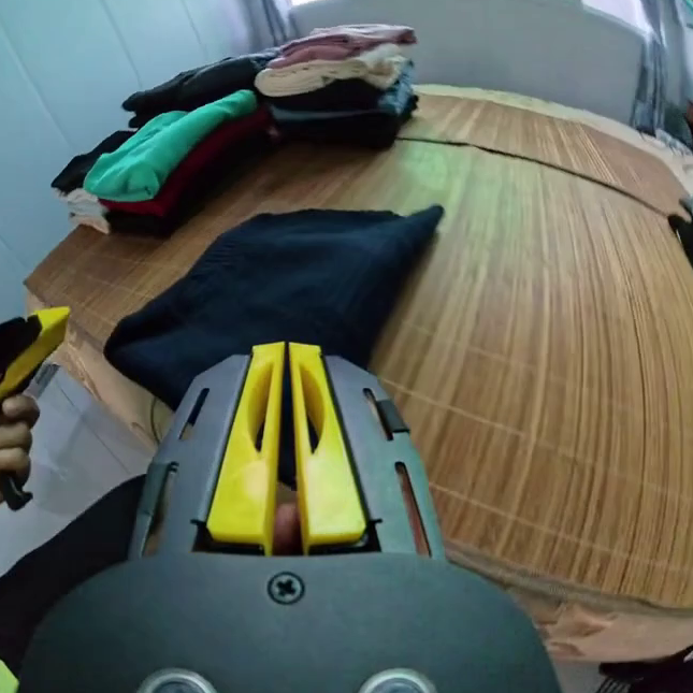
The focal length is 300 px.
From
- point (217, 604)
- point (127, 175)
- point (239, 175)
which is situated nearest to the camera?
point (217, 604)

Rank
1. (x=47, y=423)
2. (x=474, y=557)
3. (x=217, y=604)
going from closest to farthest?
(x=217, y=604), (x=474, y=557), (x=47, y=423)

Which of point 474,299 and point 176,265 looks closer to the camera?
point 474,299

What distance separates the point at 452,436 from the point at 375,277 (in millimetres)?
150

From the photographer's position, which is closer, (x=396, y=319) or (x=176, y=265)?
(x=396, y=319)

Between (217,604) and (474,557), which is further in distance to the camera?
(474,557)

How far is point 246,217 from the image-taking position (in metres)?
0.46

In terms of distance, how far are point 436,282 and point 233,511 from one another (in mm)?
309

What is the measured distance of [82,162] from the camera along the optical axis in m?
0.51

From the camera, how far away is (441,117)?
66.4 cm

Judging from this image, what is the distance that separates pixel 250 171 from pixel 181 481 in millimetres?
686

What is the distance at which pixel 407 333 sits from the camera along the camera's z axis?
28.5 cm

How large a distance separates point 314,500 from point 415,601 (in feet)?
0.10

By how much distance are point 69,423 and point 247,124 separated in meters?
1.34

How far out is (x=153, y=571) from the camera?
38 mm

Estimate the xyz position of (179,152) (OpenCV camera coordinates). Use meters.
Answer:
(-0.284, -0.360, 0.425)

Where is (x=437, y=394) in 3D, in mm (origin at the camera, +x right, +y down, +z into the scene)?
(77, 39, 247)

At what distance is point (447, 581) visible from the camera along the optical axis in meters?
0.04

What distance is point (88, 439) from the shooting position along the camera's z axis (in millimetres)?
867

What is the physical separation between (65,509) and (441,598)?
139.3 cm

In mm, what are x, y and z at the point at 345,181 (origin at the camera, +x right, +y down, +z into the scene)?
(6, -287, 484)

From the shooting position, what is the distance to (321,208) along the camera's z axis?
1.329 feet

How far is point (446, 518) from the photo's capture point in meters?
0.19
